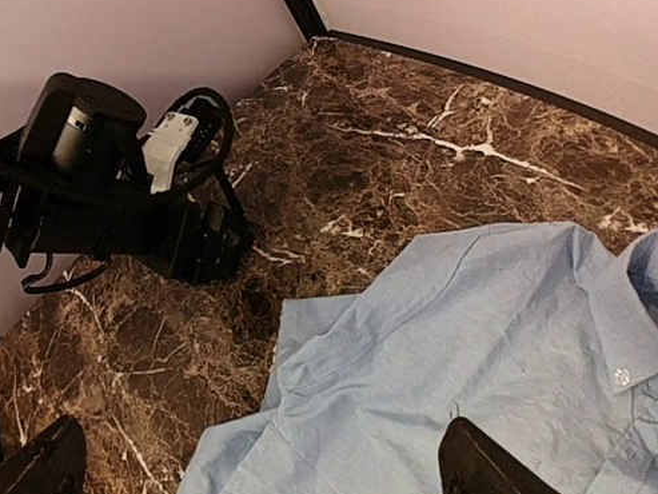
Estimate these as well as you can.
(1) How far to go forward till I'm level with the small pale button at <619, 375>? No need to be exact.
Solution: Approximately 9 cm
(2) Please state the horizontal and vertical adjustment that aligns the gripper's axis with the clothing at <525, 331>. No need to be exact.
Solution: Right 18 cm; down 10 cm
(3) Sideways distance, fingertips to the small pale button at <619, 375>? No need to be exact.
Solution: Right 23 cm
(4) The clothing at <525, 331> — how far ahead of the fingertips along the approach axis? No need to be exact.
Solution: Approximately 15 cm
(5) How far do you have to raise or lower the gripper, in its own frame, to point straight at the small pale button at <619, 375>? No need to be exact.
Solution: Down 10 cm
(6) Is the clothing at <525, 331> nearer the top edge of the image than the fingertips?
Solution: Yes
